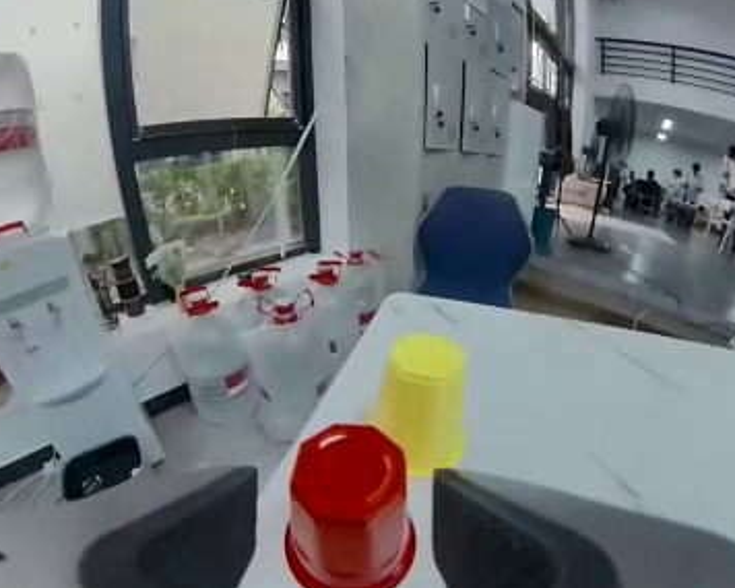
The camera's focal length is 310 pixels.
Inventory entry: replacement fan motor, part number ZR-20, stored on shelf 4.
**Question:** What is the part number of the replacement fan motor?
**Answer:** The part number is ZR-20.

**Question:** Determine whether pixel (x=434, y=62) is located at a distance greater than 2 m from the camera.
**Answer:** no

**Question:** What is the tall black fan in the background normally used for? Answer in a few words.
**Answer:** Moving air to cool people

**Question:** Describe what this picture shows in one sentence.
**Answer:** A gripper is positioned around an upside-down cup on a white table, with another upside-down cup nearby, and a chair, large water bottles, a window and a big indoor space with people beyond.

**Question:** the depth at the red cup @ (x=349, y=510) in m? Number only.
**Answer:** 0.1

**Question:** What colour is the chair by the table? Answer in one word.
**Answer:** Blue

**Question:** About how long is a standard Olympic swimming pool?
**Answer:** A standard Olympic swimming pool is 50 metres long.

